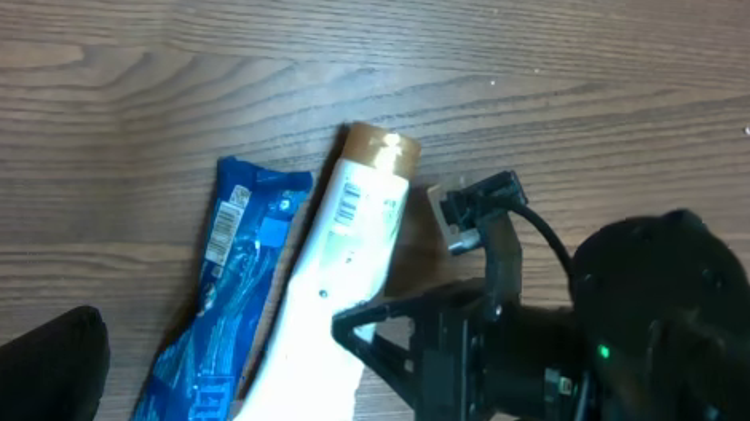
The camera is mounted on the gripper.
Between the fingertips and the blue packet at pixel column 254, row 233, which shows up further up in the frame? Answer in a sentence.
The blue packet at pixel column 254, row 233 is further up in the frame.
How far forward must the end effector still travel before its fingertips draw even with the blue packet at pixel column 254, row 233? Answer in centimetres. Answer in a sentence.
In the gripper's forward direction, the gap from the tips to the blue packet at pixel column 254, row 233 measures 19.2 cm.
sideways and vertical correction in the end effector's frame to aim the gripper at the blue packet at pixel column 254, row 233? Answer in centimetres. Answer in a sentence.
To center the blue packet at pixel column 254, row 233 on the tool axis, the gripper moves 7.2 cm left and 11.0 cm down.
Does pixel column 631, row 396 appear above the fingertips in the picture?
No.
